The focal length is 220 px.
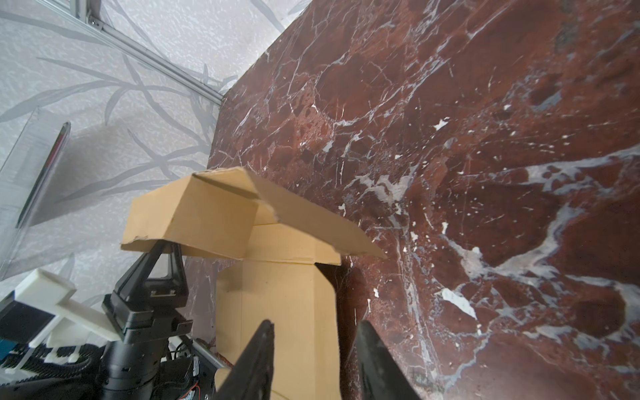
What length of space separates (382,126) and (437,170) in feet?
0.30

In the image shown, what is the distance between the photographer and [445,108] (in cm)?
23.2

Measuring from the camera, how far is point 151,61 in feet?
2.37

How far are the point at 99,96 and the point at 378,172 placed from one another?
2.686 feet

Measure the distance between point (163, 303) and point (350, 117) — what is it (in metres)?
0.33

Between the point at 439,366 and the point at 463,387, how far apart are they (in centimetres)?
1.8

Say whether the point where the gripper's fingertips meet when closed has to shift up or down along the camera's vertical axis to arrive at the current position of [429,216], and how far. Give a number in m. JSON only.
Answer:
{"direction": "up", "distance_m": 0.037}

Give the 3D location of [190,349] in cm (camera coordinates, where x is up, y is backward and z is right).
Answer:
(-29.7, -48.3, -25.9)

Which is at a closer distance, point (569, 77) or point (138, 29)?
point (569, 77)

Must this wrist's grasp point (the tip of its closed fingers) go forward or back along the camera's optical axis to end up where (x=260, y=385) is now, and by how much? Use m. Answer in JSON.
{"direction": "back", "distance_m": 0.022}

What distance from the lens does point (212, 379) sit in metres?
0.39

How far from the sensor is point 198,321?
20.18 inches

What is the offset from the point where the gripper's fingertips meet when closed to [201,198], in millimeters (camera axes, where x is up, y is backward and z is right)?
(53, -95, -91)

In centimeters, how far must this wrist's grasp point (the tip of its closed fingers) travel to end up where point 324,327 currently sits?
15.2

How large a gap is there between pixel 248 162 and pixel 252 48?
372 millimetres

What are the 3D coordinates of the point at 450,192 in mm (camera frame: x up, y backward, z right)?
(8, -209, 129)

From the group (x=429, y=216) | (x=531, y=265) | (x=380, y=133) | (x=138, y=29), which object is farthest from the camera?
(x=138, y=29)

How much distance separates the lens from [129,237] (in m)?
0.23

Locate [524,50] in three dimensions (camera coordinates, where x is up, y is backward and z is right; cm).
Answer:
(12.3, -19.5, 18.5)

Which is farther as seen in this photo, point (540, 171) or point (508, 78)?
point (508, 78)

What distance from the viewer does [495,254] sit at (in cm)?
17.5

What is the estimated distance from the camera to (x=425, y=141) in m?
0.24

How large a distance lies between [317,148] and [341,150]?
2.09 inches

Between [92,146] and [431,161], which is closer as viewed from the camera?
[431,161]

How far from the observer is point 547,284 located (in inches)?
6.00

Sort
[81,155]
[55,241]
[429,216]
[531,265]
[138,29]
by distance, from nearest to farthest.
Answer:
[531,265] < [429,216] < [55,241] < [81,155] < [138,29]

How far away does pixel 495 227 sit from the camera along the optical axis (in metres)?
0.18
